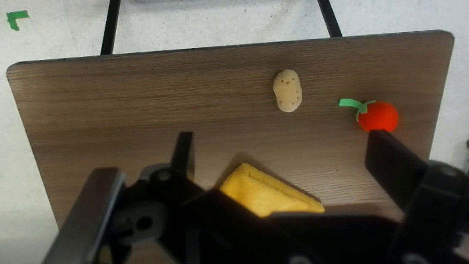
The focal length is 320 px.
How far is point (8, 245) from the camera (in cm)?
150.9
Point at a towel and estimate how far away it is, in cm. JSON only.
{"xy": [267, 194], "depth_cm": 51.6}
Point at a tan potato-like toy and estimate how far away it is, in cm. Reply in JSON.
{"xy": [288, 90], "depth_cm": 43.2}
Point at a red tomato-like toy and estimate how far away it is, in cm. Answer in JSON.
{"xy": [379, 117], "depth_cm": 44.9}
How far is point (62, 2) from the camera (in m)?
1.086
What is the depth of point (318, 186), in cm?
53.6
